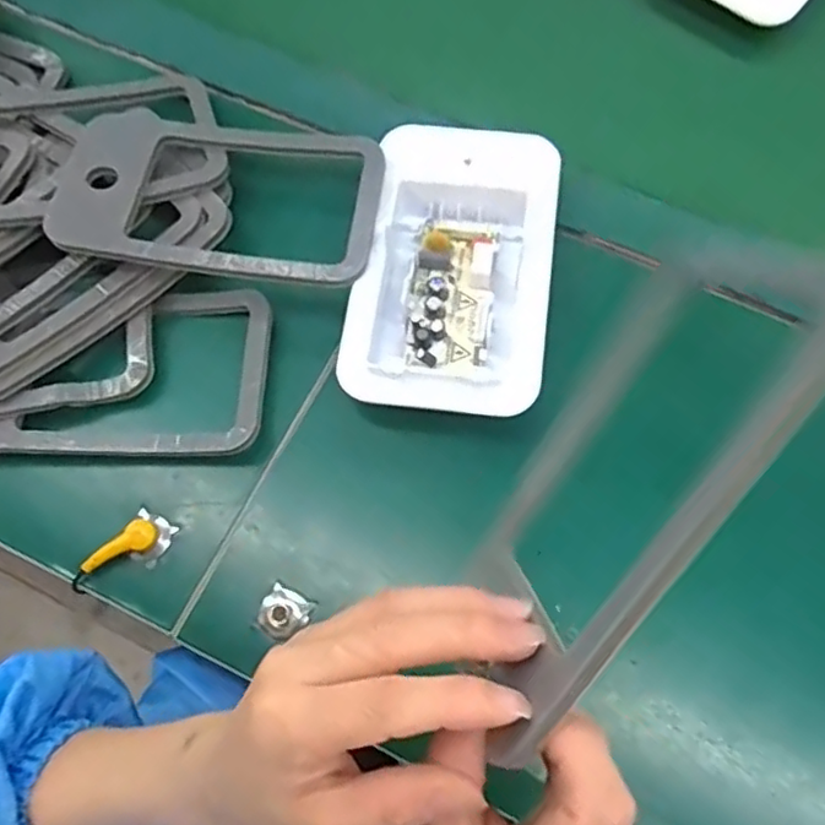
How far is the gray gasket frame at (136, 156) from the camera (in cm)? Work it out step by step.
Opposite edges: (58, 176), (375, 217)
Actual span ≈ 17.5 cm
Span in pixels = √((375 - 58)² + (217 - 176)²) = 320 px
Focal length ≈ 710 px
Distance from the camera = focal length × actual span / span in pixels = 710 × 17.5 / 320 = 38.8 cm
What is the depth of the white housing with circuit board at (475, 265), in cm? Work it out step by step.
Opposite edges: (464, 129), (434, 411)
Actual span ≈ 15.5 cm
Span in pixels = √((464 - 434)² + (411 - 129)²) = 284 px
Distance from the camera = focal length × actual span / span in pixels = 710 × 15.5 / 284 = 38.8 cm
